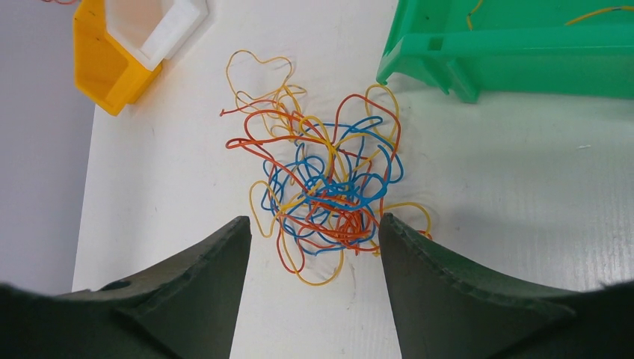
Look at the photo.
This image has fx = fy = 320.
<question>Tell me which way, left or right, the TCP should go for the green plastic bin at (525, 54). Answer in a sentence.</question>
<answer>With the gripper as reference, the green plastic bin at (525, 54) sits to the right.</answer>
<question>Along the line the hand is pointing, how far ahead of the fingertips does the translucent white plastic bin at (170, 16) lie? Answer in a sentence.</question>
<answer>Ignoring sideways offset, the translucent white plastic bin at (170, 16) is ahead of the fingertips along the gripper's pointing direction by 33.3 centimetres.</answer>
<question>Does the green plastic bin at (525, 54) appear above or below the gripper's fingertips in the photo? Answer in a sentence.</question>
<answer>In the photo, the green plastic bin at (525, 54) is above the gripper's fingertips.</answer>
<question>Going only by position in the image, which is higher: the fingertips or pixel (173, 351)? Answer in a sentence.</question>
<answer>In the image, the fingertips appear higher than pixel (173, 351).</answer>
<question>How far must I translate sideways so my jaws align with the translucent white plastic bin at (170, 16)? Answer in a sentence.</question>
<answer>The left/right displacement of the translucent white plastic bin at (170, 16) relative to the tool tip is 18.2 centimetres left.</answer>
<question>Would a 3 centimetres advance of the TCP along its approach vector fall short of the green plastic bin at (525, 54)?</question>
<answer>yes</answer>
